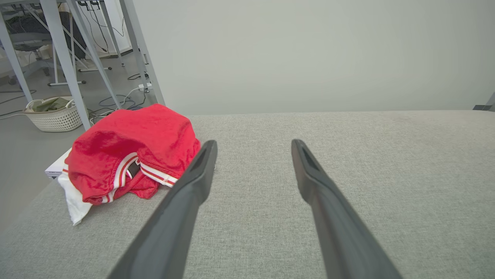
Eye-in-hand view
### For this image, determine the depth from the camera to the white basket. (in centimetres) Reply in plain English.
Looks like 100.5 centimeters.

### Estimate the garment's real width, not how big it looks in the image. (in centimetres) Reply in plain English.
I'd estimate 13.3 centimeters.

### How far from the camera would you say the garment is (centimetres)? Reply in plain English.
Roughly 27.6 centimeters from the viewpoint.

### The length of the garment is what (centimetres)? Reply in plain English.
I'd say 23.1 centimeters.

